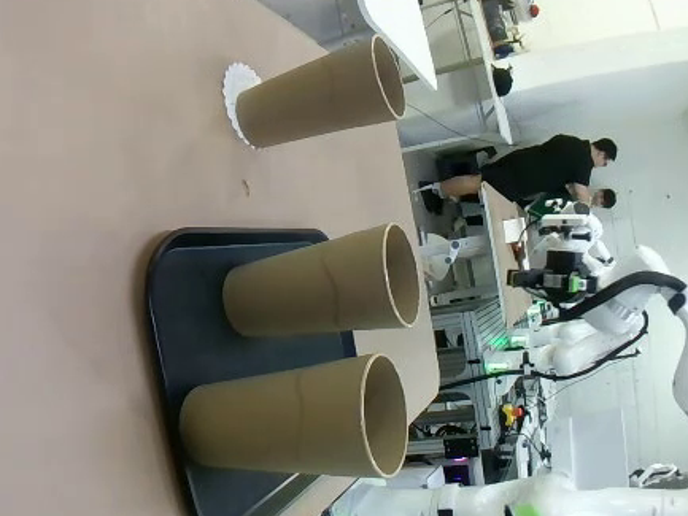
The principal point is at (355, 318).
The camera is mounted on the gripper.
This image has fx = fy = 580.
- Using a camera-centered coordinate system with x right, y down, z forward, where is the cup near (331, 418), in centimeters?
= (-1.7, 6.3, 36.2)
